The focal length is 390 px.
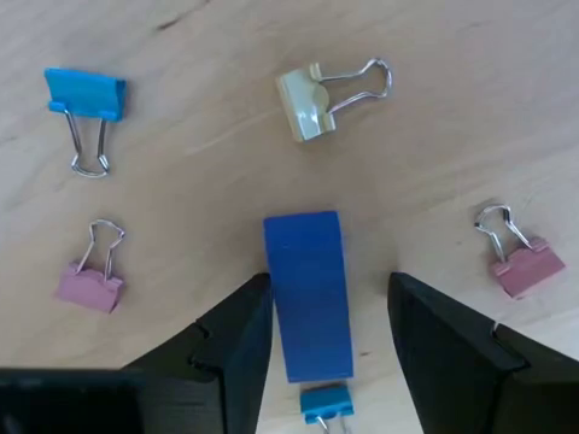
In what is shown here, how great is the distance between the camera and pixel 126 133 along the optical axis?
92mm

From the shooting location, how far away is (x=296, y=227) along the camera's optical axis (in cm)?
9.7

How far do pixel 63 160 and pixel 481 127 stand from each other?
103 millimetres

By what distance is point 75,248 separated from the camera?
0.101 m

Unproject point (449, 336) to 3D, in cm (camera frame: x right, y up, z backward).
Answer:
(2.8, -2.1, -6.7)

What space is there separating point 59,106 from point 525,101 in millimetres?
109

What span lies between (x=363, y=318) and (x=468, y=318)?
1.65 inches

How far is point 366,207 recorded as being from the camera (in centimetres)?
10.2

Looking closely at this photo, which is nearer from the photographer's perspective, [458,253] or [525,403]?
[525,403]

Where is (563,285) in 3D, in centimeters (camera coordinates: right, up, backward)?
(7.9, -2.0, -11.3)

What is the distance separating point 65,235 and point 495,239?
114 mm

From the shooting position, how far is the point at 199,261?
10.4 centimetres

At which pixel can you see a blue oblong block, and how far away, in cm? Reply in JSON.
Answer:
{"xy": [309, 295], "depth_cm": 10.1}

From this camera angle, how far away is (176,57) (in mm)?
88

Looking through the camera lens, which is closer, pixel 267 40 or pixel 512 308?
pixel 267 40

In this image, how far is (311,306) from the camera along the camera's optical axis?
10.1cm

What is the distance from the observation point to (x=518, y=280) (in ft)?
0.349

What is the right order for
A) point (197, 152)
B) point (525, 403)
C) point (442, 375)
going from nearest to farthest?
point (525, 403) → point (442, 375) → point (197, 152)
